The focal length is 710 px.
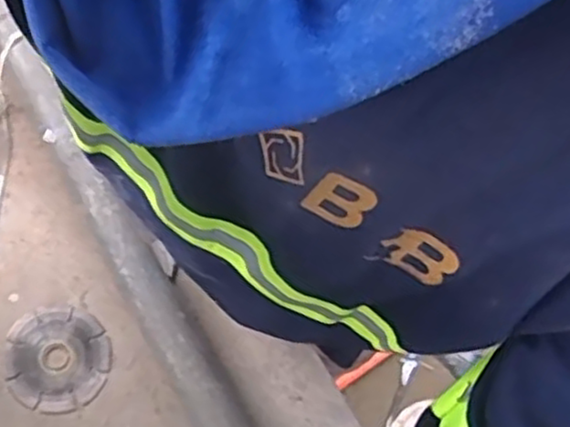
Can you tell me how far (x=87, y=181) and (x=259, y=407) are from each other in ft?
0.908

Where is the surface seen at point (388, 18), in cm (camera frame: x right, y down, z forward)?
(2.6, -5.0, 19.4)

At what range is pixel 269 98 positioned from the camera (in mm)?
212

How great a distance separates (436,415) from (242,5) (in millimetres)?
240

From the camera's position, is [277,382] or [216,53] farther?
[277,382]

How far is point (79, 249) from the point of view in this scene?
708 mm

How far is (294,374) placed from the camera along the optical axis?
2.290 feet

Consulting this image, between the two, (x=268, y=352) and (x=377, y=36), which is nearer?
(x=377, y=36)

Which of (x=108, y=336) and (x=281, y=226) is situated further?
(x=108, y=336)

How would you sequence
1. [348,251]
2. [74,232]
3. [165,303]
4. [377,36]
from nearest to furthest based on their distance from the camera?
[377,36]
[348,251]
[165,303]
[74,232]

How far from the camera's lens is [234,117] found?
0.701ft

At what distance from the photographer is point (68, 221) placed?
0.715 m

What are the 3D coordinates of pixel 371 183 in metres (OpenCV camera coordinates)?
(0.030, -0.010, 0.264)

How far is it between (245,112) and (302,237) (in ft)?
0.340

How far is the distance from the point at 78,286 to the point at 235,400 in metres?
0.195

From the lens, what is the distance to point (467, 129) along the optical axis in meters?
0.220

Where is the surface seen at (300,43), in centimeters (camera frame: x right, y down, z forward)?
(0.4, -4.7, 20.1)

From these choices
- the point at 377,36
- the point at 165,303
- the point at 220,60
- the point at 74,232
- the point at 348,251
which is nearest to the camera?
the point at 377,36

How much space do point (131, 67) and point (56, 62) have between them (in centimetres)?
2.7

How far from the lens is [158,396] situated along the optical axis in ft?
2.210

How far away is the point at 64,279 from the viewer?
2.284 feet

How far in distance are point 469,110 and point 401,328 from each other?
166 mm

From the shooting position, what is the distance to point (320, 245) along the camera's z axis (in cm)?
30.4
